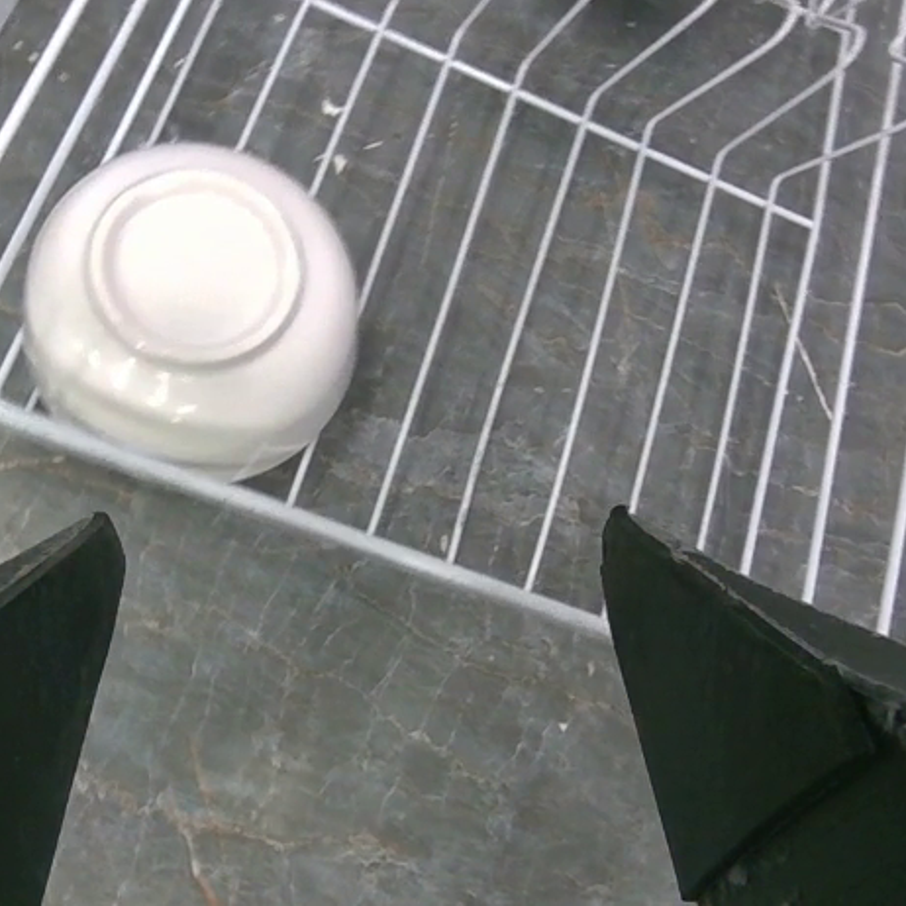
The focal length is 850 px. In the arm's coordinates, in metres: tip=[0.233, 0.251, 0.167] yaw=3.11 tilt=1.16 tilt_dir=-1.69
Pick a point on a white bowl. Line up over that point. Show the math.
White bowl: at (193, 302)
Where the gripper would land: (270, 601)
Error right in the picture ≈ -0.032 m
Error up in the picture ≈ 0.075 m
Picture right, in the arm's axes = (cos(yaw), sin(yaw)) = (cos(3.11), sin(3.11)) = (-1.000, 0.032)
Picture up, in the arm's axes = (-sin(yaw), cos(yaw)) = (-0.032, -1.000)
Move = error right * picture right + error up * picture up = -0.032 * (-1.000, 0.032) + 0.075 * (-0.032, -1.000) = (0.030, -0.076) m
Goal = tip + move = (0.233, 0.251) + (0.030, -0.076) = (0.263, 0.175) m
Length of the move = sqrt(0.030^2 + (-0.076)^2) = 0.082 m
Lined up already (within 0.02 m)? 0.082 >= 0.02, so no
